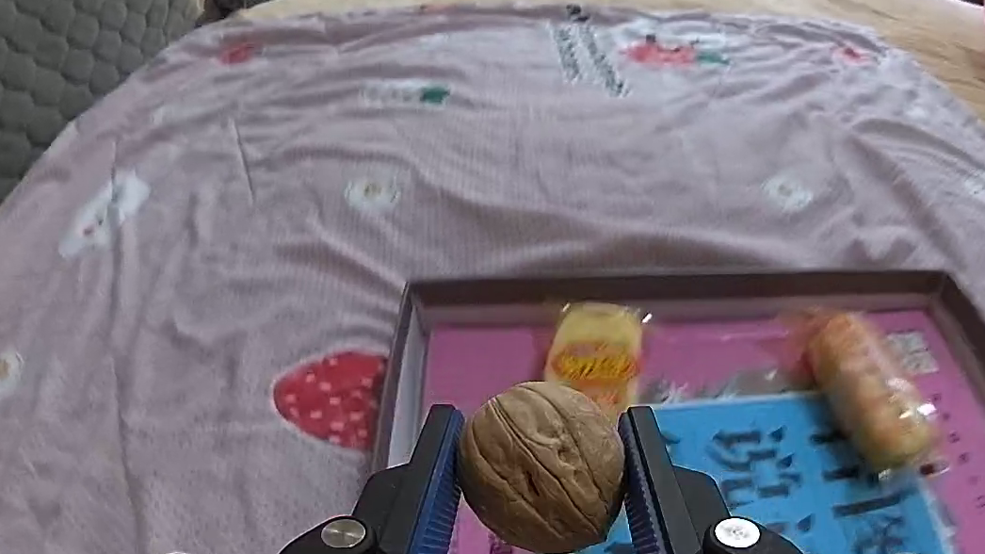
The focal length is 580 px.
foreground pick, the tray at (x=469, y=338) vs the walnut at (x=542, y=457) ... The walnut.
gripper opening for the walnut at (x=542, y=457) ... 31 millimeters.
